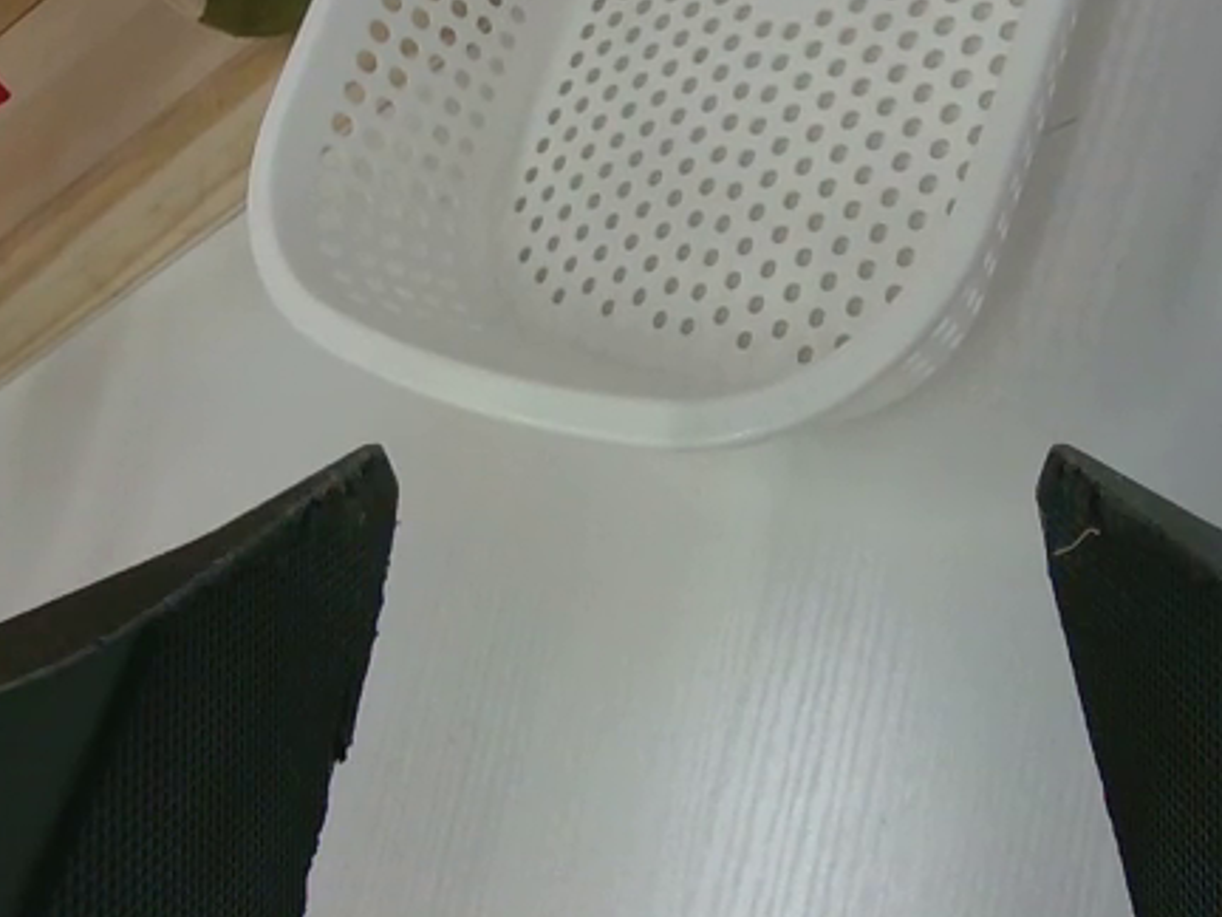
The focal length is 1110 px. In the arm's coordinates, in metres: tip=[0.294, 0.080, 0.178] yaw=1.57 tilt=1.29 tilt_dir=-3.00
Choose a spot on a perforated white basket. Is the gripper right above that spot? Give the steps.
Perforated white basket: pixel (652, 131)
Spot straight below the gripper: (988, 620)
Offset right in the picture ≈ -0.100 m
Offset up in the picture ≈ 0.172 m
Picture right, in the arm's axes = (cos(yaw), sin(yaw)) = (cos(1.57), sin(1.57)) = (0.001, 1.000)
Picture up, in the arm's axes = (-sin(yaw), cos(yaw)) = (-1.000, 0.001)
Move = offset right · picture right + offset up · picture up = -0.100 · (0.001, 1.000) + 0.172 · (-1.000, 0.001) = (-0.172, -0.100) m
New position = tip + move = (0.294, 0.080) + (-0.172, -0.100) = (0.122, -0.020) m
Length of the move = √((-0.172)² + (-0.100)²) = 0.199 m
Lined up (within 0.02 m)? 0.199 ≥ 0.02, so no
